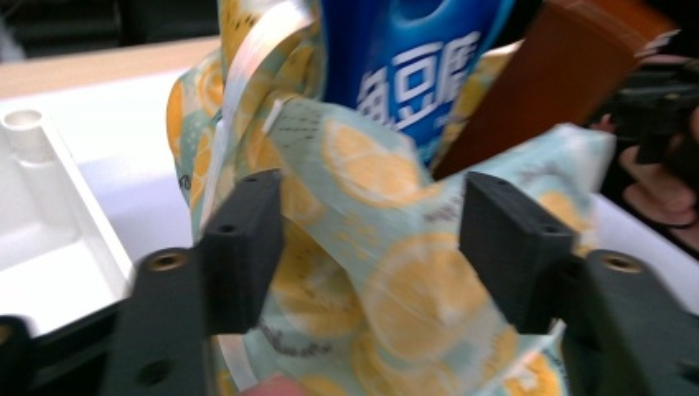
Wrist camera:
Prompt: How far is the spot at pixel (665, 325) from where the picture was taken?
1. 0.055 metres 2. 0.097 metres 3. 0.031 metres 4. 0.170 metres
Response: 1

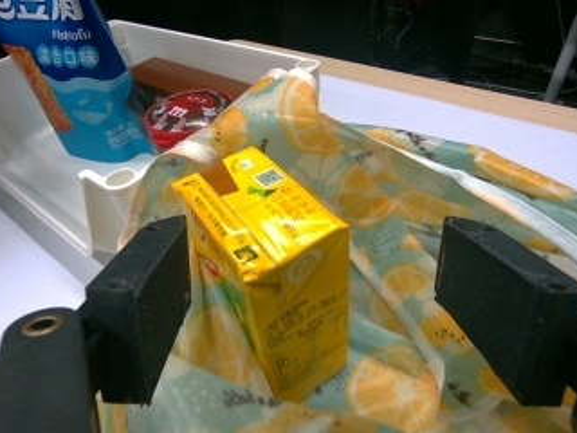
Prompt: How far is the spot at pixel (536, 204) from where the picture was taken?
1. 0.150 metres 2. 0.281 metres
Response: 1

